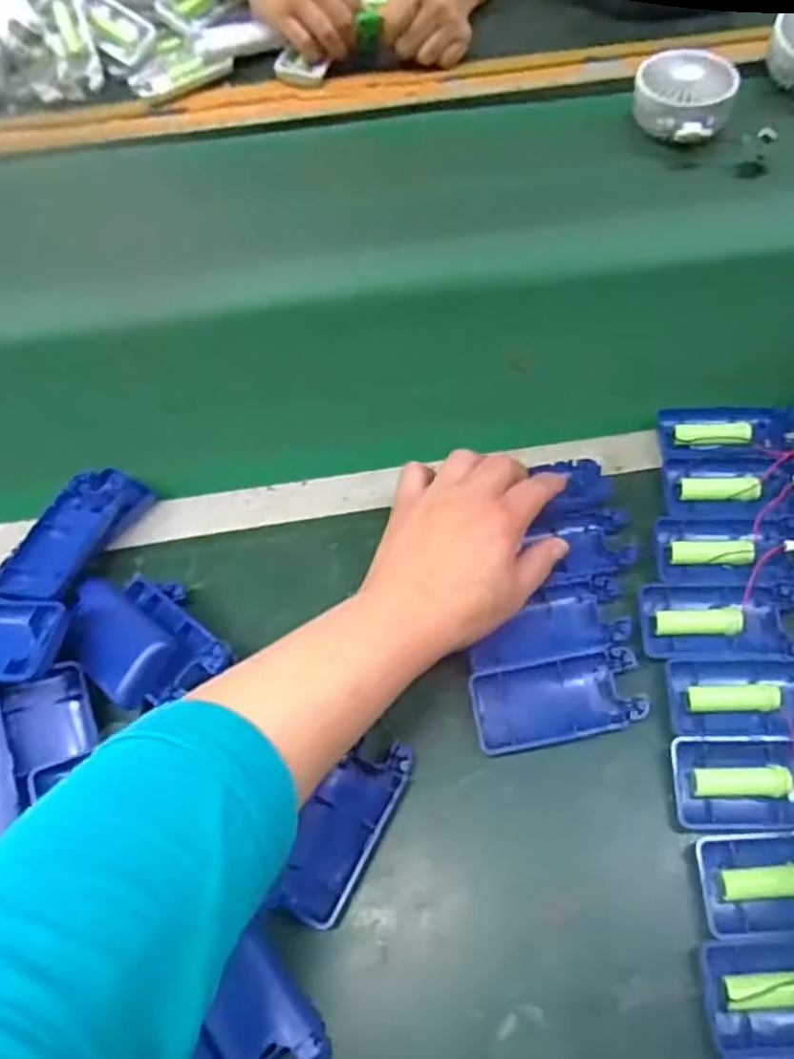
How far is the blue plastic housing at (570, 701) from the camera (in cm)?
42.0
